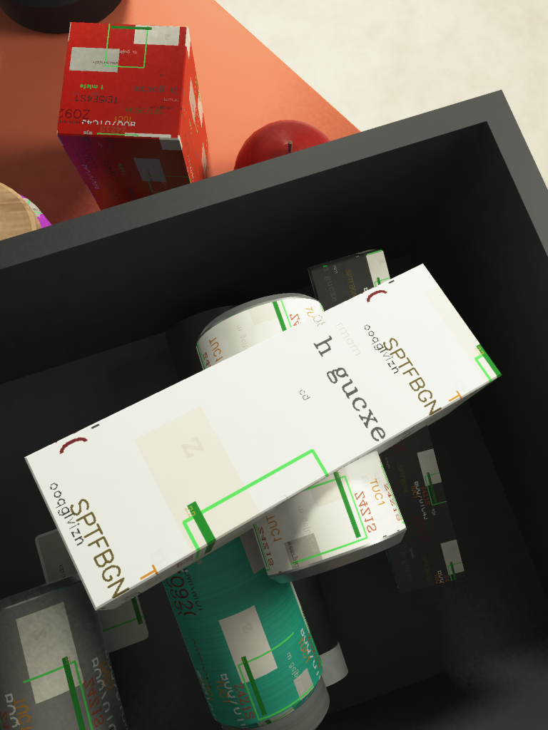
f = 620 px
The box at column 254, row 433 and point column 66, row 405: distance in centimetres? 22.3 centimeters
What's the distance to point column 533, row 662 from the camera position in centimetres? 36.7 centimeters
What's the camera-distance offset of point column 367, row 111 beyond the jar at column 248, row 641 in centimetres? 86.1 centimeters
Distance, point column 150, row 330 to the jar at column 248, row 641 in centimetres? 21.6 centimeters
What's the depth to the box at column 254, row 433 in centimetres? 25.7 centimeters
